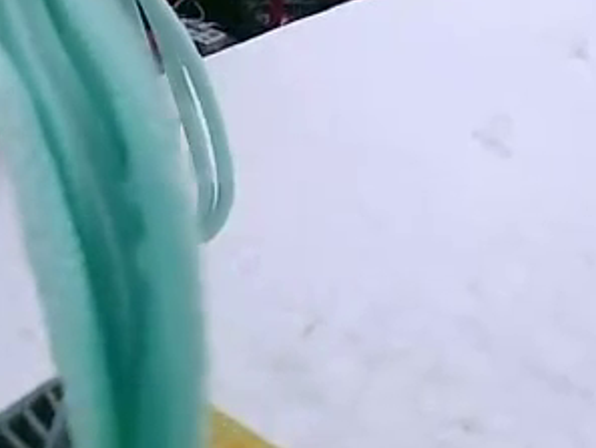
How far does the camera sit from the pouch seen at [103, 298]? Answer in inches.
4.1 in

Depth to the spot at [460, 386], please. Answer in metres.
0.337 m

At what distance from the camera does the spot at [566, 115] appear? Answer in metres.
0.487 m

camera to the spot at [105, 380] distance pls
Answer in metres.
0.103 m

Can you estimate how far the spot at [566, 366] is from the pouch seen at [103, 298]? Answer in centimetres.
27.2 cm

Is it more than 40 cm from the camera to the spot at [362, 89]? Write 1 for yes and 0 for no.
1

